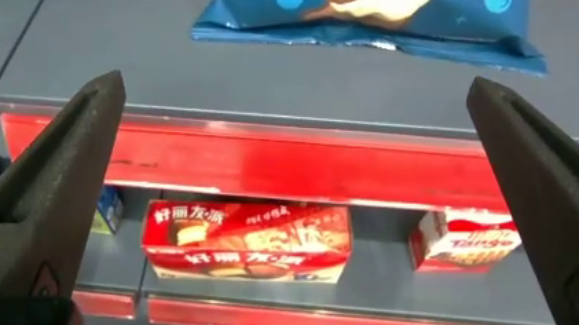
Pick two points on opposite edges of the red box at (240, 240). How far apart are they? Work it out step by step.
Physical size ≈ 24.0 cm
Endpoints: (143, 238), (350, 244)
Apparent size = √((350 - 143)² + (244 - 238)²) = 207 px
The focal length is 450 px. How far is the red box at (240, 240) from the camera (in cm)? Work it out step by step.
Distance = focal length × physical size / apparent size = 450 × 24.0 / 207 = 52.2 cm
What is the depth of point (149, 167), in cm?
26.0
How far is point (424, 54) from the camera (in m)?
0.279
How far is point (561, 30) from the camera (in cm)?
29.8
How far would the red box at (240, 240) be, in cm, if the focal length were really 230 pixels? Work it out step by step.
Distance = focal length × physical size / apparent size = 230 × 24.0 / 207 = 26.7 cm
